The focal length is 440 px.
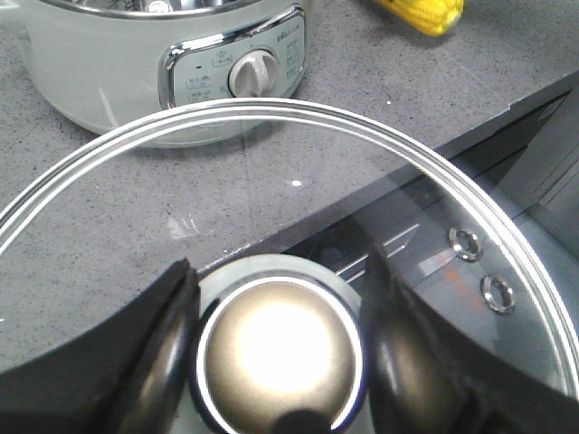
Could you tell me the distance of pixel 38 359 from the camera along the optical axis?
0.235ft

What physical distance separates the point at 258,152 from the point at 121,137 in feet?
0.78

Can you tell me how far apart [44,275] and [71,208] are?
0.05 meters

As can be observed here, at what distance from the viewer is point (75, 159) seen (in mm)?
158

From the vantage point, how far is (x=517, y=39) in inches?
20.33

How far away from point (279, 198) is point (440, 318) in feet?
0.95

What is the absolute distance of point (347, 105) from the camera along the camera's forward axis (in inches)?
17.07

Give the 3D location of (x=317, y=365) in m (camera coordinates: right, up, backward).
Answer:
(0.006, -0.038, -0.100)

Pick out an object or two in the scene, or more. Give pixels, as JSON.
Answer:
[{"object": "glass lid", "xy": [470, 262]}]

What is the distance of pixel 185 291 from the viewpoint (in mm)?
104

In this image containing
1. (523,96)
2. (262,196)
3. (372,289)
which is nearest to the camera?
(372,289)

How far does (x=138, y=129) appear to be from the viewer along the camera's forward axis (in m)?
0.17

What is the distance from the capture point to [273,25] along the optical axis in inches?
12.12

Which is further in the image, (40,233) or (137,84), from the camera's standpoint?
(40,233)

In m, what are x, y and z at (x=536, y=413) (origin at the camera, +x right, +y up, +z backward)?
(0.035, -0.031, -0.063)

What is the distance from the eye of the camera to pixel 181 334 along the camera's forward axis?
3.87 inches

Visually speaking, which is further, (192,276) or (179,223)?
(179,223)

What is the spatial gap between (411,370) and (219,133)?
32.1 centimetres
